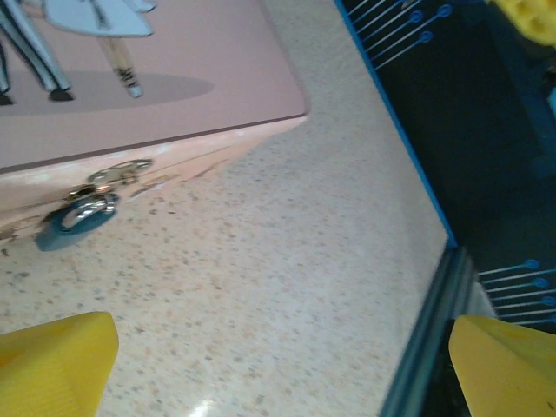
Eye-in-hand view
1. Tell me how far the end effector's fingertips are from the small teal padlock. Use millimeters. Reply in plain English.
roughly 86mm
